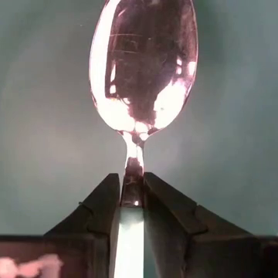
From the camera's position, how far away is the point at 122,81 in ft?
0.324

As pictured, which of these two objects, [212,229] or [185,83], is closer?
[212,229]

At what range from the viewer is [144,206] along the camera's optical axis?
0.326 ft

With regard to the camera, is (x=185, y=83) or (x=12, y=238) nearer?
(x=12, y=238)

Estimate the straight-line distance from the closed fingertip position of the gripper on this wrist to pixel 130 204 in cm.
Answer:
1.3

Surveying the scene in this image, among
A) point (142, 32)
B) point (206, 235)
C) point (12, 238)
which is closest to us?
point (12, 238)

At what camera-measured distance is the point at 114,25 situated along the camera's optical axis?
0.093 m

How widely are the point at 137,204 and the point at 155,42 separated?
0.207 feet

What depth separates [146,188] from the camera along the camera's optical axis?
0.310 feet

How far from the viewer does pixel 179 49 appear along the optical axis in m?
0.099

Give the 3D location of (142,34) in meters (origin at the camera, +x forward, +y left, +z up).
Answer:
(0.096, -0.001, 0.040)

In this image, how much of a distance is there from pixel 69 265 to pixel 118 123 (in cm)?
7.2

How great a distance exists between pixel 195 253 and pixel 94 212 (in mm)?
27

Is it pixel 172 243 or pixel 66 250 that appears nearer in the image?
pixel 66 250

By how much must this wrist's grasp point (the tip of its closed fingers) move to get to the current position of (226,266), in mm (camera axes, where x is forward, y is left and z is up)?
(-63, -20, -4)

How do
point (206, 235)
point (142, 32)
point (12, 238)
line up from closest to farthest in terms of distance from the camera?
1. point (12, 238)
2. point (206, 235)
3. point (142, 32)

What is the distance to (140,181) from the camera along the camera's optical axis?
10.2 centimetres

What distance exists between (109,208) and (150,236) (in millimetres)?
32

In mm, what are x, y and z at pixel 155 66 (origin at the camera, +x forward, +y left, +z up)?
(99, -6, 28)

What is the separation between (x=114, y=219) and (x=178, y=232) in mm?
18

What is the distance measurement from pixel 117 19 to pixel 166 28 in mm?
19

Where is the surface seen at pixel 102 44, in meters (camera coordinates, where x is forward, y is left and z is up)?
(0.095, 0.014, 0.036)

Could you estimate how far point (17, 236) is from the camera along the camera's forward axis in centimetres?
3.3

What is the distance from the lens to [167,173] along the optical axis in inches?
7.51

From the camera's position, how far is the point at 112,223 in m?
0.067
